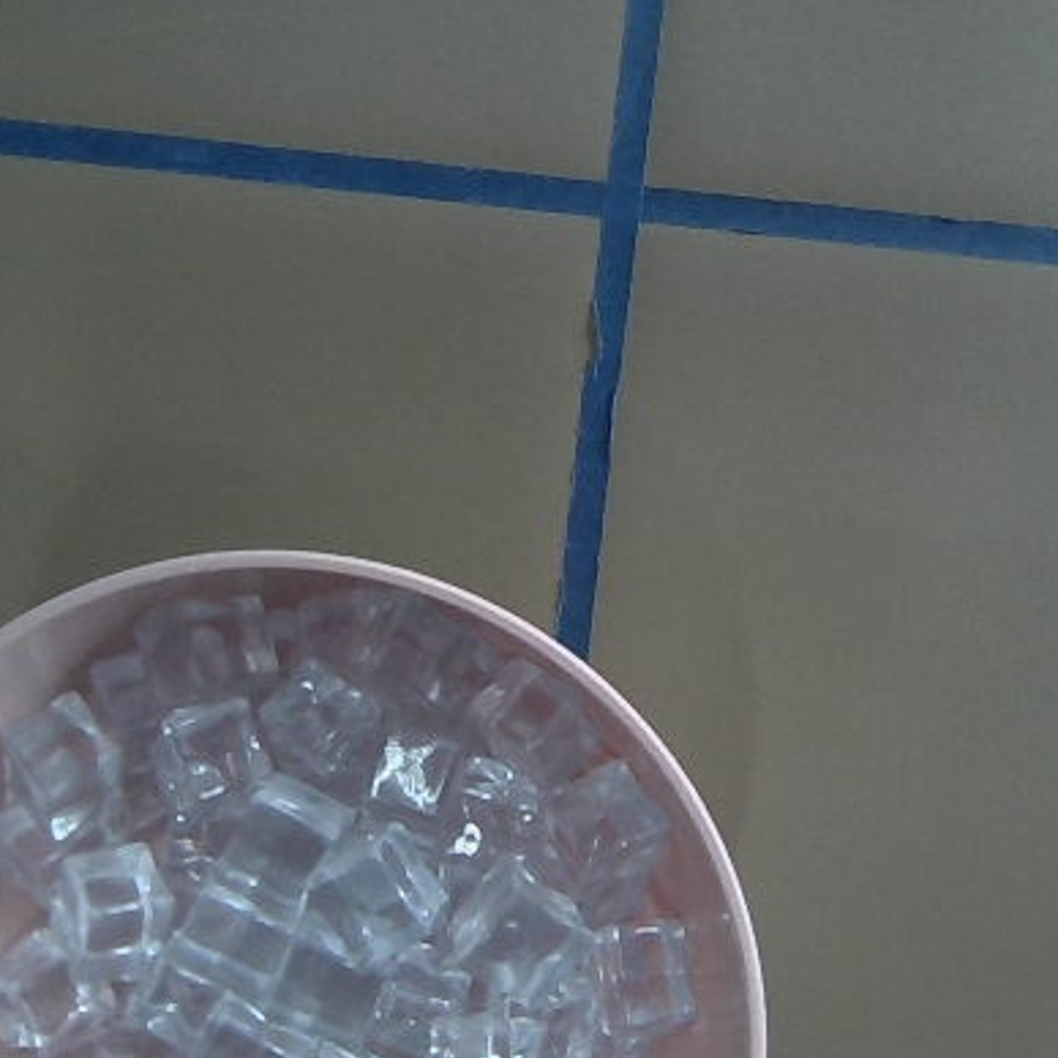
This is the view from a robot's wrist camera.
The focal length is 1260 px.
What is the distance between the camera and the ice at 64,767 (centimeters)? 29
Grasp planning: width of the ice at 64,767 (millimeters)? 26
